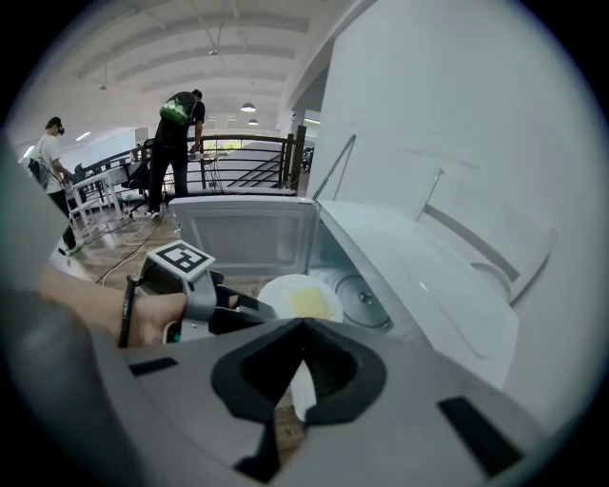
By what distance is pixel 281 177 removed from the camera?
100.90 inches

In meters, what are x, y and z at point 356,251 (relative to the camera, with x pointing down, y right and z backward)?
(0.009, 0.072, -0.197)

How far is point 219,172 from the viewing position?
207.5cm

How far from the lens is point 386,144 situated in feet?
1.59

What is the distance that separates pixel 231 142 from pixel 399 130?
2.61m

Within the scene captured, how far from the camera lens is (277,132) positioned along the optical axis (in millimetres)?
4519

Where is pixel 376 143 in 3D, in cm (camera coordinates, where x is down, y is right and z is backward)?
(-46.9, 32.4, -54.0)

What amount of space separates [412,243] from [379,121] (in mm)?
640

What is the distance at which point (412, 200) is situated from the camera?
412 millimetres

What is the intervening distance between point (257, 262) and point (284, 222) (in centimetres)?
15.1

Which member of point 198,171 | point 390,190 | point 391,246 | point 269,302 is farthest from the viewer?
point 198,171

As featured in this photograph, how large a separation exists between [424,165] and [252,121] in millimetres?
6213

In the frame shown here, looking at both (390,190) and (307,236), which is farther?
(390,190)

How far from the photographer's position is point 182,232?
0.964 ft

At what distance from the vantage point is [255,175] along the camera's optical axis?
2471mm

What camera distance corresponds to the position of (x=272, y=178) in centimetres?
257.9

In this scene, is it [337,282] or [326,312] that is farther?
[337,282]

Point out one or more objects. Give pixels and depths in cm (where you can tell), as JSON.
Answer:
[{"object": "glass turntable", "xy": [363, 301]}, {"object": "plate", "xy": [277, 293], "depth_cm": 25.1}]
